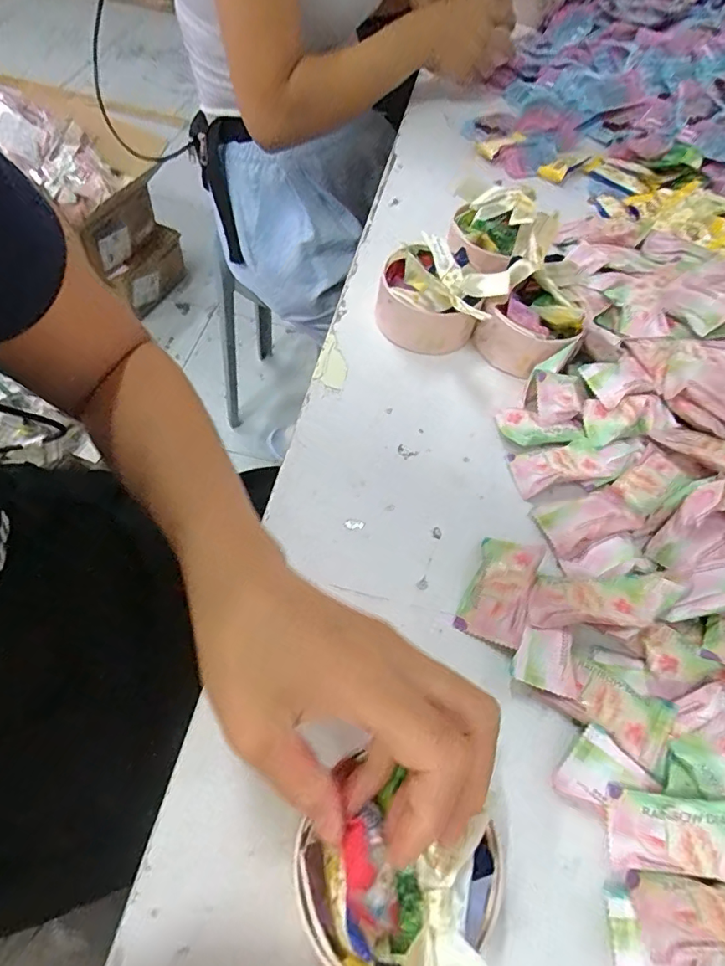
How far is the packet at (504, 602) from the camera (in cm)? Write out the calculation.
Endpoints: (512, 542), (485, 642)
Actual span ≈ 6.1 cm
Span in pixels = √((512 - 485)² + (642 - 542)²) = 104 px
Focal length ≈ 510 px
Distance from the camera = focal length × actual span / span in pixels = 510 × 6.1 / 104 = 29.9 cm
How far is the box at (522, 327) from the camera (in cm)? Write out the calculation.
Endpoints: (556, 263), (556, 371)
Actual span ≈ 8.4 cm
Span in pixels = 371 - 263 = 108 px
Distance from the camera = focal length × actual span / span in pixels = 510 × 8.4 / 108 = 39.7 cm
